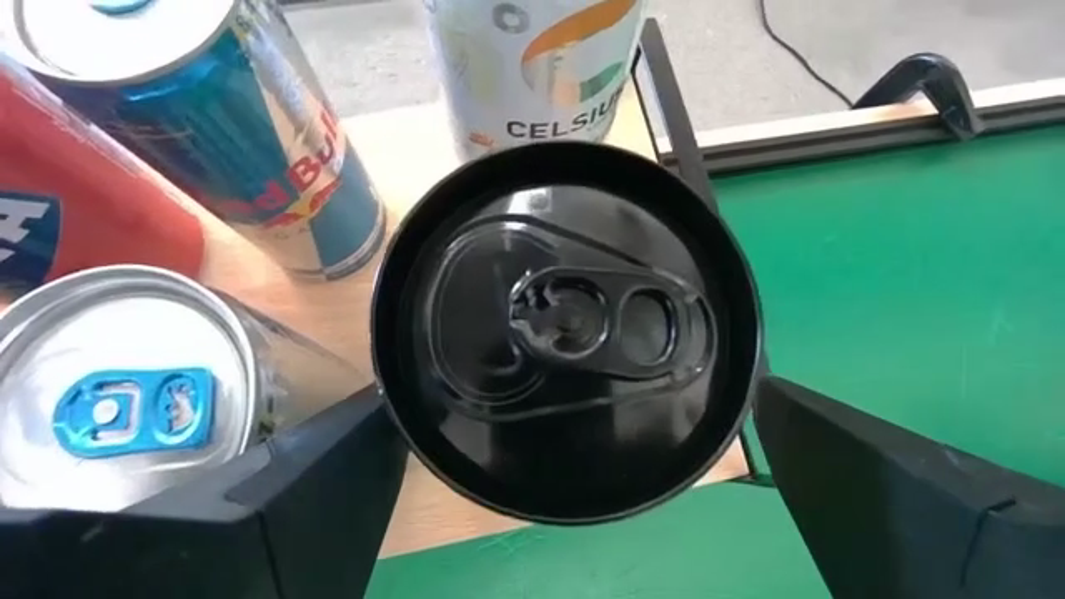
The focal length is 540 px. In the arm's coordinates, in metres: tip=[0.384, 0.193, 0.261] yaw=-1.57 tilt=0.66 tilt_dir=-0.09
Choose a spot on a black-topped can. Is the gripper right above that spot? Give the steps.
Black-topped can: at (568, 323)
Where the gripper would land: (586, 398)
Error right in the picture ≈ -0.007 m
Error up in the picture ≈ 0.009 m
Picture right, in the arm's axes = (cos(yaw), sin(yaw)) = (cos(-1.57), sin(-1.57)) = (0.001, -1.000)
Picture up, in the arm's axes = (-sin(yaw), cos(yaw)) = (1.000, 0.001)
Move = error right · picture right + error up · picture up = -0.007 · (0.001, -1.000) + 0.009 · (1.000, 0.001) = (0.009, 0.007) m
New position = tip + move = (0.384, 0.193) + (0.009, 0.007) = (0.393, 0.200) m
Distance to move = √(0.009² + 0.007²) = 0.011 m
Lined up (within 0.02 m)? 0.011 < 0.02, so yes
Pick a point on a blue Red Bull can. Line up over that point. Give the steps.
Blue Red Bull can: at (187, 74)
Where the gripper would land: (586, 398)
Error right in the picture ≈ -0.085 m
Error up in the picture ≈ 0.065 m
Picture right, in the arm's axes = (cos(yaw), sin(yaw)) = (cos(-1.57), sin(-1.57)) = (0.001, -1.000)
Picture up, in the arm's axes = (-sin(yaw), cos(yaw)) = (1.000, 0.001)
Move = error right · picture right + error up · picture up = -0.085 · (0.001, -1.000) + 0.065 · (1.000, 0.001) = (0.065, 0.085) m
New position = tip + move = (0.384, 0.193) + (0.065, 0.085) = (0.449, 0.278) m
Distance to move = √(0.065² + 0.085²) = 0.107 m
Lined up before moving (within 0.02 m)? 0.107 ≥ 0.02, so no
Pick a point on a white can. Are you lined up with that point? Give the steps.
White can: at (534, 55)
Where the gripper would land: (586, 398)
Error right in the picture ≈ -0.012 m
Error up in the picture ≈ 0.073 m
Picture right, in the arm's axes = (cos(yaw), sin(yaw)) = (cos(-1.57), sin(-1.57)) = (0.001, -1.000)
Picture up, in the arm's axes = (-sin(yaw), cos(yaw)) = (1.000, 0.001)
Move = error right · picture right + error up · picture up = -0.012 · (0.001, -1.000) + 0.073 · (1.000, 0.001) = (0.073, 0.012) m
New position = tip + move = (0.384, 0.193) + (0.073, 0.012) = (0.457, 0.205) m
Distance to move = √(0.073² + 0.012²) = 0.074 m
Lined up (within 0.02 m)? 0.074 ≥ 0.02, so no
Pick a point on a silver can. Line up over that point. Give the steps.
Silver can: at (157, 376)
Where the gripper would land: (586, 398)
Error right in the picture ≈ -0.076 m
Error up in the picture ≈ 0.001 m
Picture right, in the arm's axes = (cos(yaw), sin(yaw)) = (cos(-1.57), sin(-1.57)) = (0.001, -1.000)
Picture up, in the arm's axes = (-sin(yaw), cos(yaw)) = (1.000, 0.001)
Move = error right · picture right + error up · picture up = -0.076 · (0.001, -1.000) + 0.001 · (1.000, 0.001) = (0.001, 0.076) m
New position = tip + move = (0.384, 0.193) + (0.001, 0.076) = (0.385, 0.269) m
Distance to move = √(0.001² + 0.076²) = 0.076 m
Lined up before moving (within 0.02 m)? 0.076 ≥ 0.02, so no
